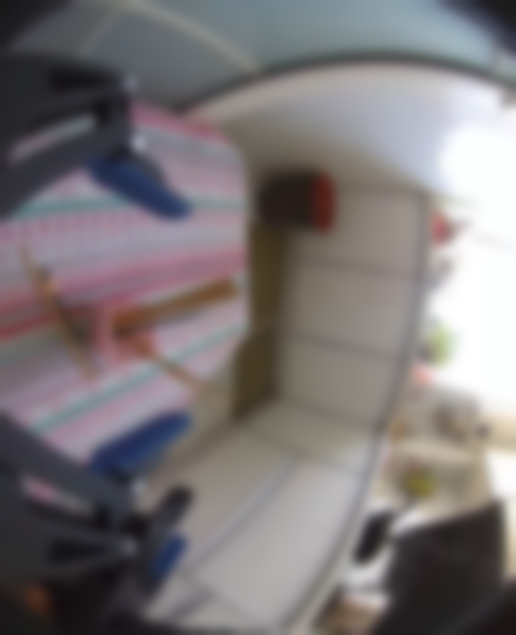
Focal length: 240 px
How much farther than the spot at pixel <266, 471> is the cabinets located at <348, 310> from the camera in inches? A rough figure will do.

My estimate is 12 inches.

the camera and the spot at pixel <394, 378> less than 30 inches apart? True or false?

false

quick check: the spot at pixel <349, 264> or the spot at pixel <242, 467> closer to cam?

It's the spot at pixel <242, 467>.

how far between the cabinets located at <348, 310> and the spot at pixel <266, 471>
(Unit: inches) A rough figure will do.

About 33 inches, straight-line.

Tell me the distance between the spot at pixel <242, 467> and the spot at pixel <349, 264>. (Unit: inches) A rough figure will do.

Looks like 41 inches.

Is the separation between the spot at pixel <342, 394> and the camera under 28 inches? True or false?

false

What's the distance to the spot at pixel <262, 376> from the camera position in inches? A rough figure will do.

The depth is 55 inches.

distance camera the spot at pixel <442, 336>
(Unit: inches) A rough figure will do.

Around 44 inches.

